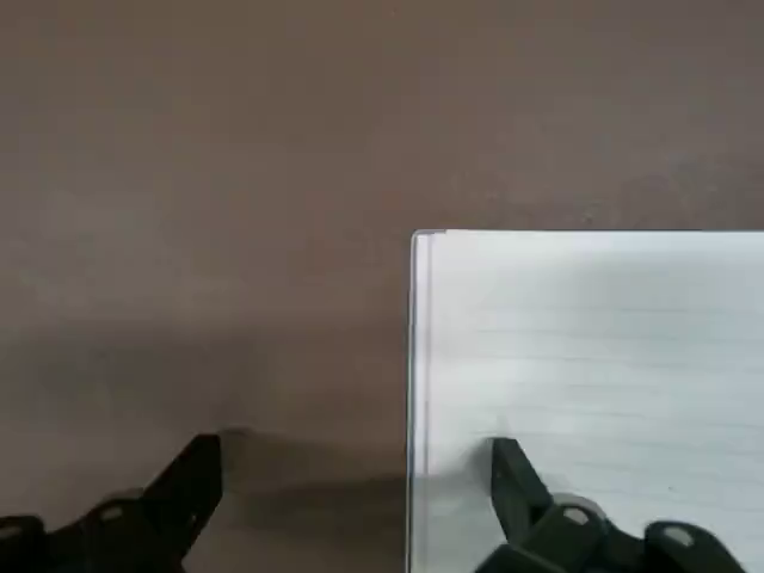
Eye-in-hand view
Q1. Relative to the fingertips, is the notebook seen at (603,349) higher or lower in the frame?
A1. The notebook seen at (603,349) is higher in the frame.

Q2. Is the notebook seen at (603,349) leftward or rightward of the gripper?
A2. Confirmed: right.

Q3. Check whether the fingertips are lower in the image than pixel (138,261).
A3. Yes.

